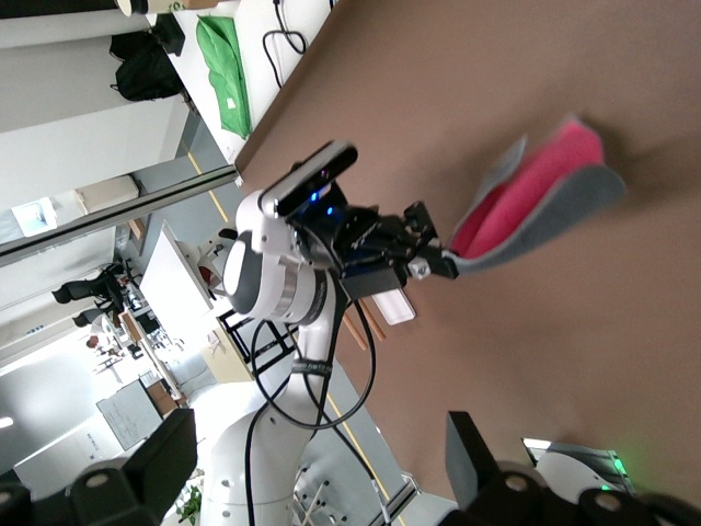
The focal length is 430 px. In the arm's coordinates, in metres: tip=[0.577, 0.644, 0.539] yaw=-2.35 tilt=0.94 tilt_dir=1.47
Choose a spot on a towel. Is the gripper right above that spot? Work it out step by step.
Towel: pixel (526, 203)
Where the gripper would land: (698, 111)
Gap right in the image ≈ -0.106 m
Gap up in the image ≈ -0.102 m
Image right, in the arm's axes = (cos(yaw), sin(yaw)) = (cos(-2.35), sin(-2.35)) = (-0.703, -0.711)
Image up, in the arm's axes = (-sin(yaw), cos(yaw)) = (0.711, -0.703)
Move = gap right × image right + gap up × image up = -0.106 × (-0.703, -0.711) + (-0.102) × (0.711, -0.703) = (0.002, 0.147) m
Target = tip + move = (0.577, 0.644) + (0.002, 0.147) = (0.579, 0.791) m
Distance to move = √(0.002² + 0.147²) = 0.147 m
Lined up (within 0.02 m)? 0.147 ≥ 0.02, so no
